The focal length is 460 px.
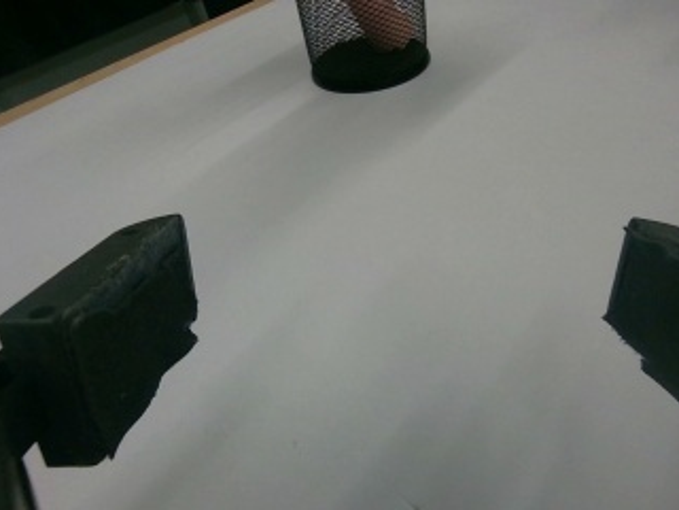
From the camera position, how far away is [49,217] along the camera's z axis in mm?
256

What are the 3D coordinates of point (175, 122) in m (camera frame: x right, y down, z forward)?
(-0.110, -0.089, 0.317)

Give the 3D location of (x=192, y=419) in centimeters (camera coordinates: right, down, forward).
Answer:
(-4.7, 5.2, 14.9)

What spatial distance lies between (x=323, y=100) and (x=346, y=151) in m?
0.069

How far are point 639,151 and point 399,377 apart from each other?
16.0cm

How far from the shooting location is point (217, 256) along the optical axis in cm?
20.6

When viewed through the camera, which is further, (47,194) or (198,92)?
(198,92)

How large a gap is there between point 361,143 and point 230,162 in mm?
75

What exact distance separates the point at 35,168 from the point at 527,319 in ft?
1.007

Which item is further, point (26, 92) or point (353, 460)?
point (26, 92)

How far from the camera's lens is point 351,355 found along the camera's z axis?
6.10 inches

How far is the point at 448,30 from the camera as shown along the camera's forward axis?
1.152ft

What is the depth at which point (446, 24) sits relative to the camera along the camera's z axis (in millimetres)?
361

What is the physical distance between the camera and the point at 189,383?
16.0 centimetres

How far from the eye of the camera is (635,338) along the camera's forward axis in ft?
0.270

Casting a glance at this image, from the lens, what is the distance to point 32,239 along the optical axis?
0.802 ft

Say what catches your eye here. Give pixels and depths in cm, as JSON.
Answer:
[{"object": "cup", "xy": [363, 41], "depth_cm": 29.6}]
